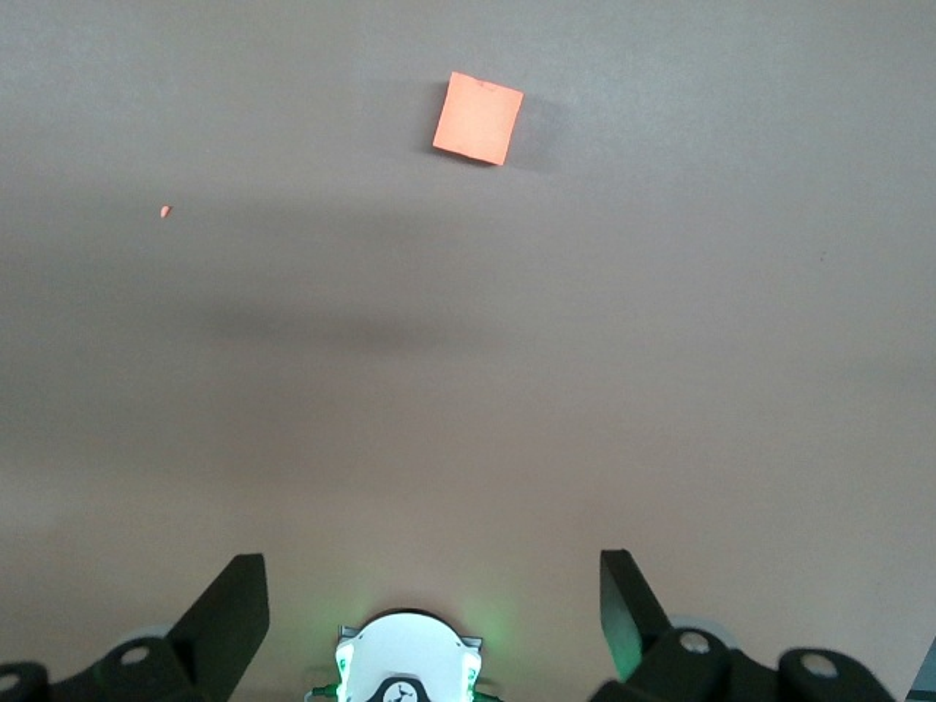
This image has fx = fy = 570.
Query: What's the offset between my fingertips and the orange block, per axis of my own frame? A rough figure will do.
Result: Right by 2 centimeters, up by 23 centimeters, forward by 33 centimeters
